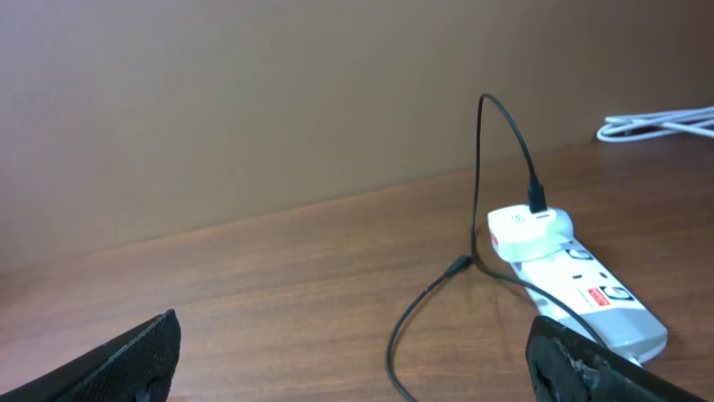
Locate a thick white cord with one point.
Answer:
(658, 123)

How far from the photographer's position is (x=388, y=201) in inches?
22.90

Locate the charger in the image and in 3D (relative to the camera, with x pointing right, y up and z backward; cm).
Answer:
[522,233], at (15.3, -3.0, -32.6)

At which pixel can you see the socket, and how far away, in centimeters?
[580,292], 28.9 centimeters

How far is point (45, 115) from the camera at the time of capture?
621 mm

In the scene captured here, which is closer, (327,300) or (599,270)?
(599,270)

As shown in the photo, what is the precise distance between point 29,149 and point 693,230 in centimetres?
97.7

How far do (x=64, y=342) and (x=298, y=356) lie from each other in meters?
0.36

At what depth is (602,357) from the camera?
6.9cm

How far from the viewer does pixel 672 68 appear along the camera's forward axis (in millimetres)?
514

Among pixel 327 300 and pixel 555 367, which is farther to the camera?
pixel 327 300

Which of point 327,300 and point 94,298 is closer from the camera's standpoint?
point 327,300

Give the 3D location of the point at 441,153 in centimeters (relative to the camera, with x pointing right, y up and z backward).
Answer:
(14.5, 7.7, -59.9)

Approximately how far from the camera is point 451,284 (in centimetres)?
37.5

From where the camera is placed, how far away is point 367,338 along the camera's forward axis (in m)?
0.34

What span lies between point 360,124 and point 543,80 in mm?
283

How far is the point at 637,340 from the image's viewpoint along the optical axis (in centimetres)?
24.3

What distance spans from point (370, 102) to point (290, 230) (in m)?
0.24

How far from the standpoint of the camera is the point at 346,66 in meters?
0.55

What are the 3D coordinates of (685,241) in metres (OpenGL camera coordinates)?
(0.313, -0.039, -0.337)
